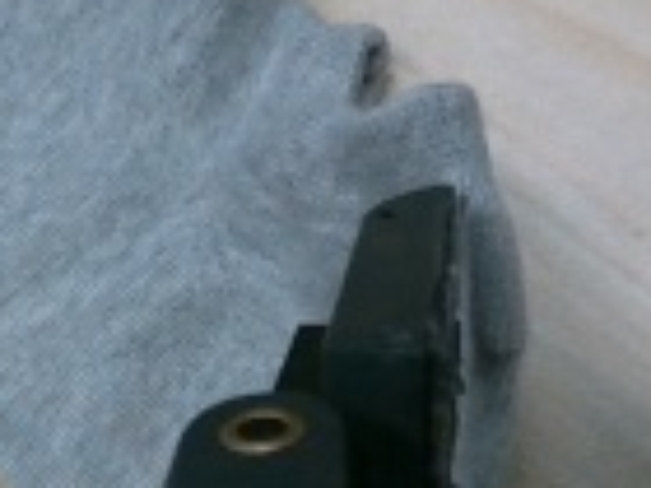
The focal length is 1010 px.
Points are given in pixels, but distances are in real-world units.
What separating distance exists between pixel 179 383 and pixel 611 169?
0.213 feet

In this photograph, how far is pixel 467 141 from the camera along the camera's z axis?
0.11m

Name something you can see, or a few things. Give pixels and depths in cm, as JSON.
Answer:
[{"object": "sock", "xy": [39, 183], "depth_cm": 15.3}]

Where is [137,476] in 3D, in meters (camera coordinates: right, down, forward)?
(-0.020, 0.025, 0.115)

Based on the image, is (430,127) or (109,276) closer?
(430,127)

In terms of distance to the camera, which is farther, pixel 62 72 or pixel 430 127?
pixel 62 72

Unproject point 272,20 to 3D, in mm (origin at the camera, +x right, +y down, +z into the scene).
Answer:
(-8, -36, 163)

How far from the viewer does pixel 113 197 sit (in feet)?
0.48

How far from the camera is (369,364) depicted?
0.239 feet

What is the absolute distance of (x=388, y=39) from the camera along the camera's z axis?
0.16m

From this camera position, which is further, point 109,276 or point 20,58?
point 20,58

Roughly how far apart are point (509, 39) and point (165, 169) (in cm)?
5.5

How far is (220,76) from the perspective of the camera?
6.08 inches

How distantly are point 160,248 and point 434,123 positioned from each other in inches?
1.81

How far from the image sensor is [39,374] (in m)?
0.13

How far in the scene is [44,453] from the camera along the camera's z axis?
12.0 cm

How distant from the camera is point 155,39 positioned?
0.527 ft

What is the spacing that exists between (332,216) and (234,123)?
0.101 ft
